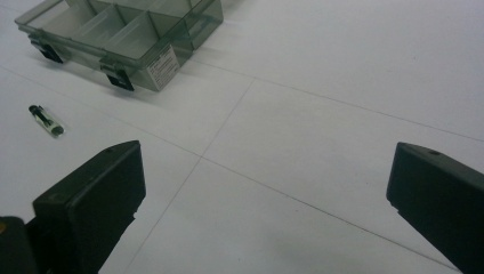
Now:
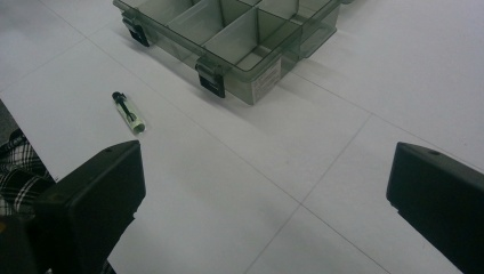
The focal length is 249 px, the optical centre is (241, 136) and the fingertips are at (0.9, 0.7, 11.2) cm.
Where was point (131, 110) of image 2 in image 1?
[49, 117]
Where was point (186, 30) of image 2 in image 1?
[91, 40]
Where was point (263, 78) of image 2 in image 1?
[158, 65]
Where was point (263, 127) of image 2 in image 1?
[168, 106]
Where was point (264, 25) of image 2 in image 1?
[160, 26]
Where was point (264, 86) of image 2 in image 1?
[163, 72]
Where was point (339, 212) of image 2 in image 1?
[232, 155]
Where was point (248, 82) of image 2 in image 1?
[143, 69]
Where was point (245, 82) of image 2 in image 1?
[141, 69]
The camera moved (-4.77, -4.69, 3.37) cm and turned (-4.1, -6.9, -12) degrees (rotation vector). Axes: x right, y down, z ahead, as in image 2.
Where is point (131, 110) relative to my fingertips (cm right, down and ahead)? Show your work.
Match in image 1: (49, 117)
Lens distortion: small
With the camera's turn undone = (49, 117) rotated by (4.1, 6.9, 12) degrees = (100, 67)
Disparity in y = 67 - 110 = -43 px
Pixels from centre = 67 - 136 = -69 px
Depth = (focal length × move down - pixels from centre × move ahead) / disparity = (249 × (-4.69) - (-69) × 3.37) / (-43) = (-1167.81 - (-232.53)) / (-43) = -935.28 / (-43) = 21.8 cm
Right of the camera = (x - centre x) × depth / focal length = (131 - 241) × 21.8 / 249 = -9.6 cm
Down from the camera = (y - centre y) × depth / focal length = (110 - 136) × 21.8 / 249 = -2.3 cm
From the fingertips = (right, down, depth) - fingertips = (-9.6, -2.3, 21.8) - (0.9, 0.7, 11.2) = (-10.5, -3.0, 10.6) cm
Is that point where the fingertips would close? no
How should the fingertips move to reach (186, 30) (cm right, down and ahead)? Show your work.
Match in image 1: (91, 40)
Lens distortion: small
With the camera's turn undone = (91, 40) rotated by (4.1, 6.9, 12) degrees = (149, 0)
Disparity in x = 149 - 186 = -37 px
Pixels from centre = 149 - 241 = -92 px
Depth = (focal length × move right - pixels from centre × move ahead) / disparity = (249 × (-4.77) - (-92) × 3.37) / (-37) = (-1187.73 - (-310.04)) / (-37) = -877.69 / (-37) = 23.7 cm
Right of the camera = (x - centre x) × depth / focal length = (186 - 241) × 23.7 / 249 = -5.2 cm
Down from the camera = (y - centre y) × depth / focal length = (30 - 136) × 23.7 / 249 = -10.1 cm
From the fingertips = (right, down, depth) - fingertips = (-5.2, -10.1, 23.7) - (0.9, 0.7, 11.2) = (-6.1, -10.8, 12.5) cm
Is that point where the fingertips would close? no
